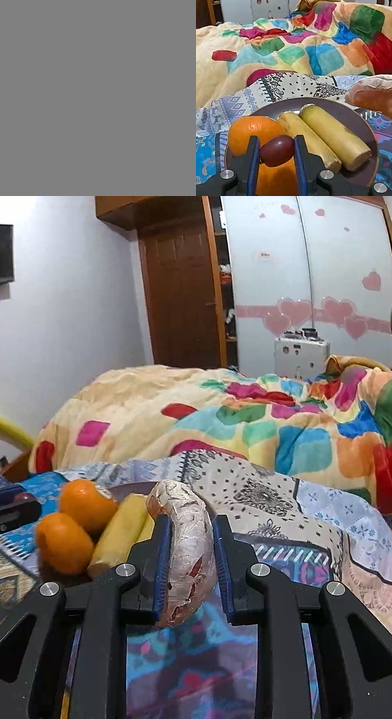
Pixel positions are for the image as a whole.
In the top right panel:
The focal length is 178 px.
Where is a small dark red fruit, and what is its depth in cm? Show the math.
Location: (277, 150)
Opposite edges: (272, 138), (282, 164)
Apparent size = sqrt((282 - 272)**2 + (164 - 138)**2) = 28 px
Actual size ~ 1.9 cm
Depth = focal length * actual size / apparent size = 178 * 1.9 / 28 = 12.1 cm
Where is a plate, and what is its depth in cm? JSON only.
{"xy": [368, 130], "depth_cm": 21.5}
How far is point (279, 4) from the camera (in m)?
1.50
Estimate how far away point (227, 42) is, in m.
0.67
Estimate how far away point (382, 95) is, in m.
0.16
